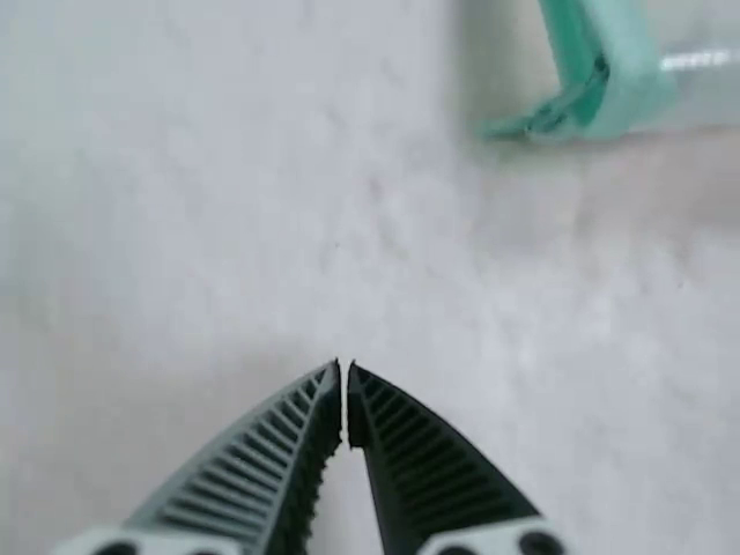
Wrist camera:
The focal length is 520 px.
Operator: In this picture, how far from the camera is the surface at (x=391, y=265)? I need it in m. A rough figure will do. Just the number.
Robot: 0.19
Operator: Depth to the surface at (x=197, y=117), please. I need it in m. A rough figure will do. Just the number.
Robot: 0.21
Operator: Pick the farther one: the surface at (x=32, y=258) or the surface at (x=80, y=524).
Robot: surface at (x=32, y=258)
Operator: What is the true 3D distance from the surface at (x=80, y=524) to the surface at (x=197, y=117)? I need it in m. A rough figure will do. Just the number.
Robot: 0.15
